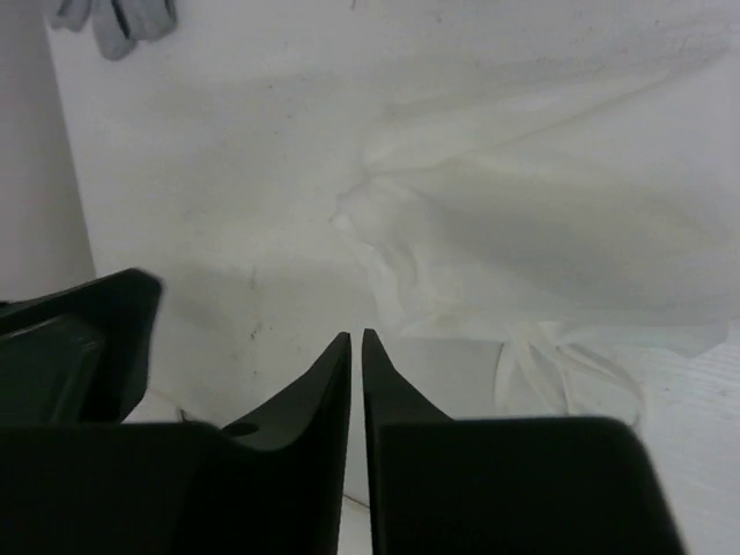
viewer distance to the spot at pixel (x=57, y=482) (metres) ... 0.03
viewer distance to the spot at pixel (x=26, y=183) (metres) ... 0.51
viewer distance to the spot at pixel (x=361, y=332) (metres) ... 0.30
